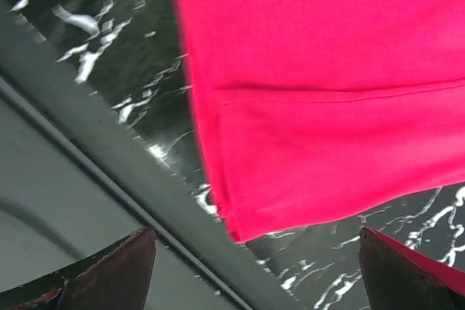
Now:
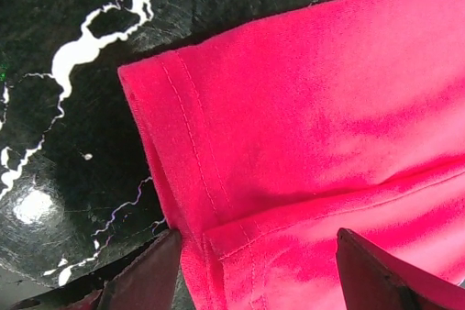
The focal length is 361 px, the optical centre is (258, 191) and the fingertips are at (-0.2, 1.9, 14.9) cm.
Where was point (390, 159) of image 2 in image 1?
[346, 71]
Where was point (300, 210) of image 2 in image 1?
[278, 92]
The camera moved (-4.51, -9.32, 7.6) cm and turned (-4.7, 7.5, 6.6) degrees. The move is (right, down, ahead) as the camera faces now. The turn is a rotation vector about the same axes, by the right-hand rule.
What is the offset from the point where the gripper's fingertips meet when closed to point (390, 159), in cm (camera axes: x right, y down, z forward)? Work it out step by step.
Same point in image 1: (346, 71)
Lens distortion: small
Without the rotation = (346, 71) rotated by (4.7, -7.5, -6.6) degrees = (283, 33)
Shift in y = 33 - 159 = -126 px
Pixels from centre = 33 - 191 = -158 px
Depth = (focal length × move down - pixels from centre × move ahead) / shift = (361 × (-9.32) - (-158) × 7.6) / (-126) = (-3364.52 - (-1200.8)) / (-126) = -2163.72 / (-126) = 17.2 cm
Right of the camera = (x - centre x) × depth / focal length = (390 - 258) × 17.2 / 361 = 6.3 cm
Down from the camera = (y - centre y) × depth / focal length = (159 - 191) × 17.2 / 361 = -1.5 cm
Offset = (right, down, depth) - fingertips = (6.3, -1.5, 17.2) - (-0.2, 1.9, 14.9) = (6.5, -3.4, 2.3) cm
Would the fingertips close on that exact spot? no
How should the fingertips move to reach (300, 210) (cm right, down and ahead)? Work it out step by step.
Same point in image 1: (278, 92)
Lens distortion: small
Without the rotation = (278, 92) rotated by (4.7, -7.5, -6.6) degrees = (217, 60)
Shift in y = 60 - 210 = -150 px
Pixels from centre = 60 - 191 = -131 px
Depth = (focal length × move down - pixels from centre × move ahead) / shift = (361 × (-9.32) - (-131) × 7.6) / (-150) = (-3364.52 - (-995.6)) / (-150) = -2368.92 / (-150) = 15.8 cm
Right of the camera = (x - centre x) × depth / focal length = (300 - 258) × 15.8 / 361 = 1.8 cm
Down from the camera = (y - centre y) × depth / focal length = (210 - 191) × 15.8 / 361 = 0.8 cm
Offset = (right, down, depth) - fingertips = (1.8, 0.8, 15.8) - (-0.2, 1.9, 14.9) = (2.0, -1.1, 0.9) cm
Would the fingertips close on that exact spot? maybe
